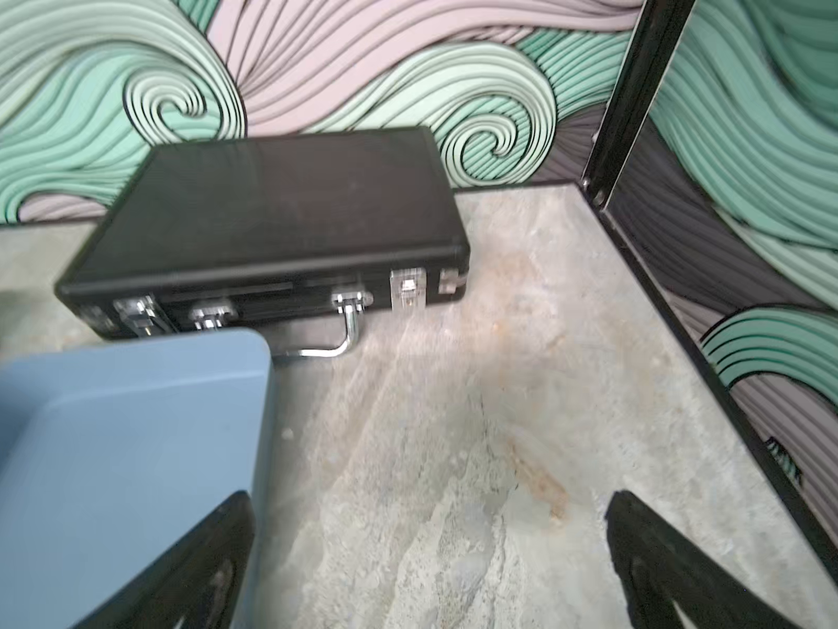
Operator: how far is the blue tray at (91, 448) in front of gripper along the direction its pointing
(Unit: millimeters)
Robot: 108 millimeters
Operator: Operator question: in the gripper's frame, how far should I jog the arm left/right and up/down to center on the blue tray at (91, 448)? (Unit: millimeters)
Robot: left 221 millimeters, down 93 millimeters
